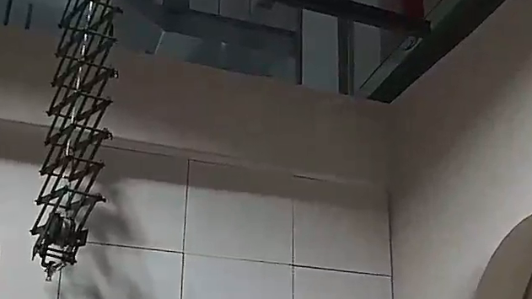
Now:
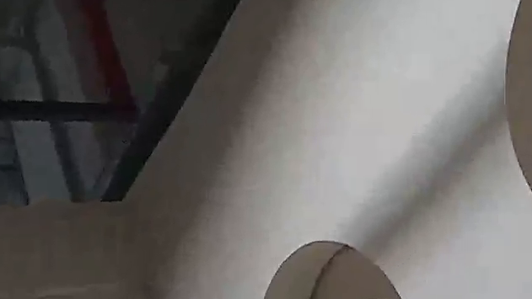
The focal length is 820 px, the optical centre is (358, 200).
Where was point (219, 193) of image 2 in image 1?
[484, 129]
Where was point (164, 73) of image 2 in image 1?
out of view
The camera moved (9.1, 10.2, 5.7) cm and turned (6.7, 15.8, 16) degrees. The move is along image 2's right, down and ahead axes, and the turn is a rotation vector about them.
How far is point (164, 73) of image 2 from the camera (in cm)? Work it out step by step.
In image 1: out of view, so can't triangulate
Depth by eye ~ 286.0 cm
